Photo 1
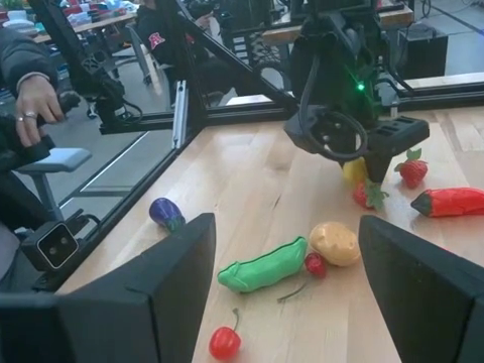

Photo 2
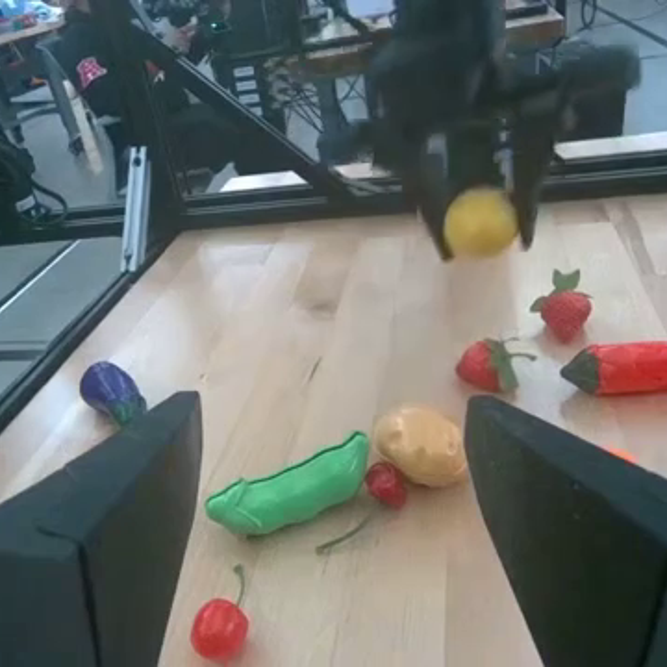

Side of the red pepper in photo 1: right.
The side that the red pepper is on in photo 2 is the right.
